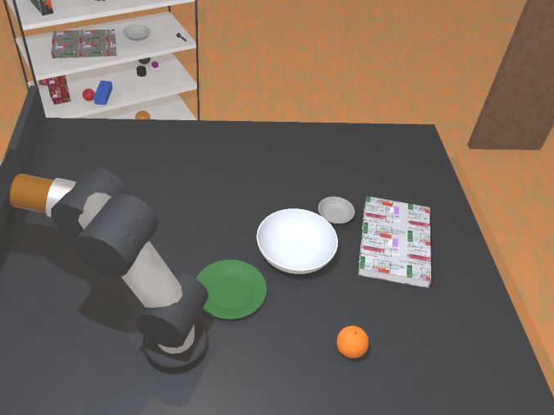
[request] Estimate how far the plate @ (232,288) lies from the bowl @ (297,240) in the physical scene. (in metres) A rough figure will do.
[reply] 0.2
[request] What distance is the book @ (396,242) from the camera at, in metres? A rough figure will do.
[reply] 1.4
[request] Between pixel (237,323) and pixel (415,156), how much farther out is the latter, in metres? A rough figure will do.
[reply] 0.4
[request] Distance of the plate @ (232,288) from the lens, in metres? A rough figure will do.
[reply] 1.3
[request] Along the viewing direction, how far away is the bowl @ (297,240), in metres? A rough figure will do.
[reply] 1.4
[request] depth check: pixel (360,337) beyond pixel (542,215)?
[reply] No.
